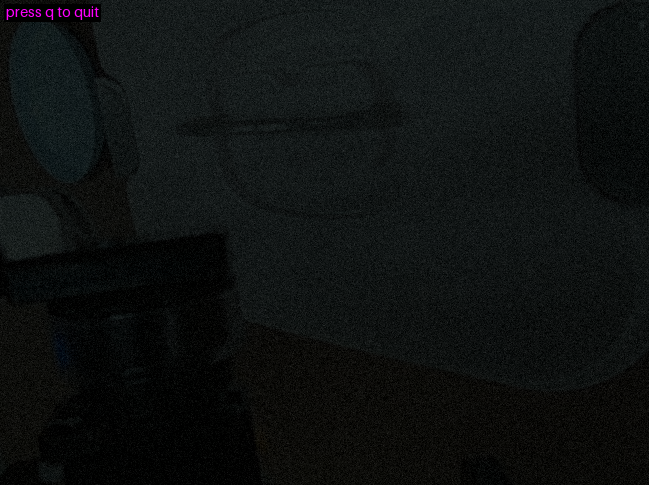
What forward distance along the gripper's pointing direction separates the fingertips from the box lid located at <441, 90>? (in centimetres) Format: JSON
{"result_cm": 12.3}

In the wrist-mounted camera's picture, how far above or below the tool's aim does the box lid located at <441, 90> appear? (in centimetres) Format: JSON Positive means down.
{"down_cm": -9.7}

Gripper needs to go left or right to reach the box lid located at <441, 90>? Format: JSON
{"result": "right"}

